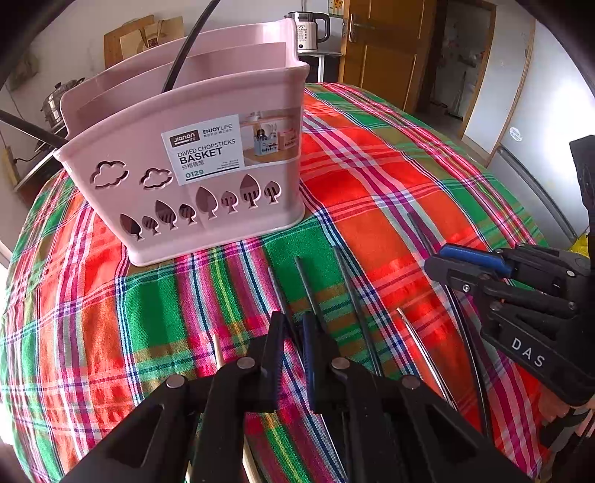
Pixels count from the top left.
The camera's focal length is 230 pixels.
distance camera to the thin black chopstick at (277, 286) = 138 millimetres
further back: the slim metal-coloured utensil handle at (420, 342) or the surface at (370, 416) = the slim metal-coloured utensil handle at (420, 342)
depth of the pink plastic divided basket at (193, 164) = 104 millimetres
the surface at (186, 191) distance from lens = 117 millimetres
